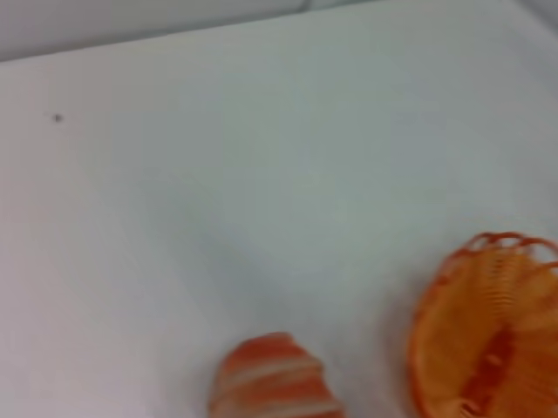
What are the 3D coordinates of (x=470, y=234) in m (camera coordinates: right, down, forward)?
(0.155, 0.018, 0.421)

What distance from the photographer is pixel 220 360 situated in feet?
0.935

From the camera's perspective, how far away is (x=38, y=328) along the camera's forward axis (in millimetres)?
262

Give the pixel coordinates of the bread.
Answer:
(275, 379)

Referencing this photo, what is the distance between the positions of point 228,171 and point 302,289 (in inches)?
3.89

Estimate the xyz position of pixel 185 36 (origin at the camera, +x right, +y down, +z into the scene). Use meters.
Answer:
(-0.073, -0.147, 0.446)

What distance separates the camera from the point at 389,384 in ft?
1.027

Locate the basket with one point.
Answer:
(493,331)

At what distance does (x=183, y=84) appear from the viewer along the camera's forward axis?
408 mm

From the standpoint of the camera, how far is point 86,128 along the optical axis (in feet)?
1.142

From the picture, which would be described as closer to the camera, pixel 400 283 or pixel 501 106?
pixel 400 283

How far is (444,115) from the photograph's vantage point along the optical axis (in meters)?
0.519

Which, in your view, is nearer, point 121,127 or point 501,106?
point 121,127

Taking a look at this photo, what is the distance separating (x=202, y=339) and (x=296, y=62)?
0.948 ft

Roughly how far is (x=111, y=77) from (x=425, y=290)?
0.882 feet

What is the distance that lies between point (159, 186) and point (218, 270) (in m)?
0.069

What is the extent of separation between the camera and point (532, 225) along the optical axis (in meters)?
0.459

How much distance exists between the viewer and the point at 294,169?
39.6 centimetres
